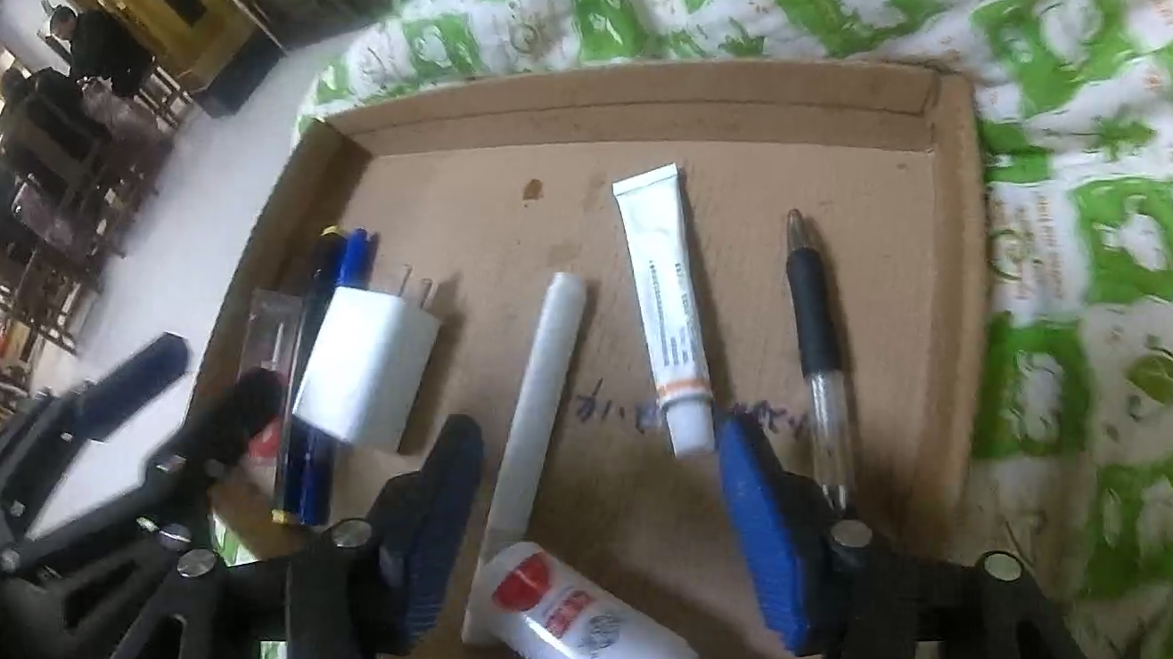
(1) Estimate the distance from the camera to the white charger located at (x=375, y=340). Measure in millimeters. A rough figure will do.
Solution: The depth is 186 millimeters.
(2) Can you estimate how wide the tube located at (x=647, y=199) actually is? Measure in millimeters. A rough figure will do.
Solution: Looks like 17 millimeters.
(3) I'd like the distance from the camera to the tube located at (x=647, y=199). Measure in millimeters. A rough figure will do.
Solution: Estimated at 190 millimeters.
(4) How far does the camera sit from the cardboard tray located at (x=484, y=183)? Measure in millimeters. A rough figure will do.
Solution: 237 millimeters from the camera.
